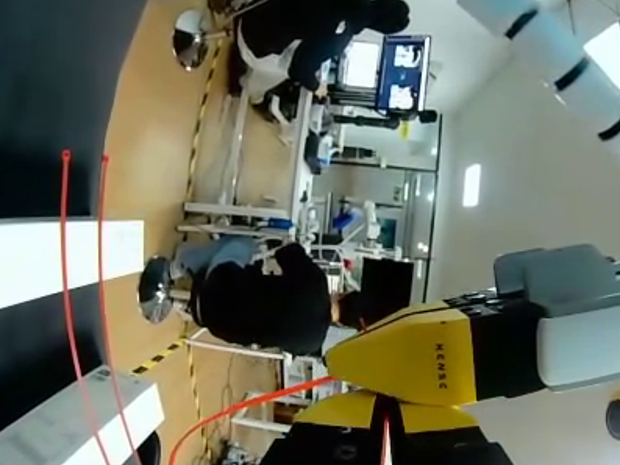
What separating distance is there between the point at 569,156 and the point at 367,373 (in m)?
2.682

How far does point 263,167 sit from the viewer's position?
137.75 inches

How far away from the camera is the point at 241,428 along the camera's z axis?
9.523 ft

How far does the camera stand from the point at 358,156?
5153 millimetres

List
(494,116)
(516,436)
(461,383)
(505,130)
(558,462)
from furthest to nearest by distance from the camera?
(494,116) > (505,130) > (516,436) > (558,462) > (461,383)

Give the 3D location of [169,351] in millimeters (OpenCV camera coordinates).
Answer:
(-909, 708, 1826)

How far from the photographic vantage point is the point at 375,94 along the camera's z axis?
2.166m

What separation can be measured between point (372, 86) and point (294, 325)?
5.602 ft

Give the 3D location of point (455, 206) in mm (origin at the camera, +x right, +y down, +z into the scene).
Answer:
(2342, -439, 4977)

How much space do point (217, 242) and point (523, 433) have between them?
2846 mm

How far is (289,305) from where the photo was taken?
150.6 centimetres

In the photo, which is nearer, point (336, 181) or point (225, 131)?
point (225, 131)

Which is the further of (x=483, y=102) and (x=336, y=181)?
(x=336, y=181)

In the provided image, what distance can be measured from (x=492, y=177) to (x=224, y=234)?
311.7cm

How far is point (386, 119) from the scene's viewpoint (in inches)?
121.60

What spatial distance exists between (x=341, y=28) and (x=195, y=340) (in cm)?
200.1

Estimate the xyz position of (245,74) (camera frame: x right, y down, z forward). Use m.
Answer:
(-0.486, -1.067, 2.048)

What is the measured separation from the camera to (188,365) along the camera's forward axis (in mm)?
2039

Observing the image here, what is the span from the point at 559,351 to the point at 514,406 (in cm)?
322.3

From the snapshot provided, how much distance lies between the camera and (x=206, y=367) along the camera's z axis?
7.627 feet

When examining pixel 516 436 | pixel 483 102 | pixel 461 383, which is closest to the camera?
pixel 461 383

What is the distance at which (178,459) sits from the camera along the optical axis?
5.592ft

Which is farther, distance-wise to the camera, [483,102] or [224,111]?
[483,102]
